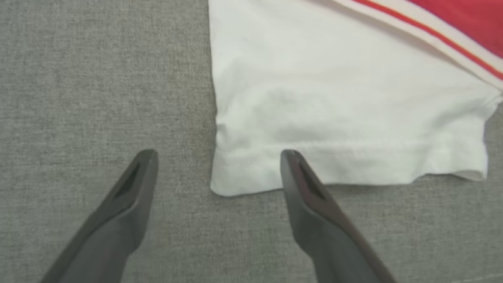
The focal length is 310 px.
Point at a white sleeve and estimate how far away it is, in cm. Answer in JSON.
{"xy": [341, 95], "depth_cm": 12.6}
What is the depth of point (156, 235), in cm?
11.9
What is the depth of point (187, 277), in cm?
11.9
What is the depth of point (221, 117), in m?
0.122
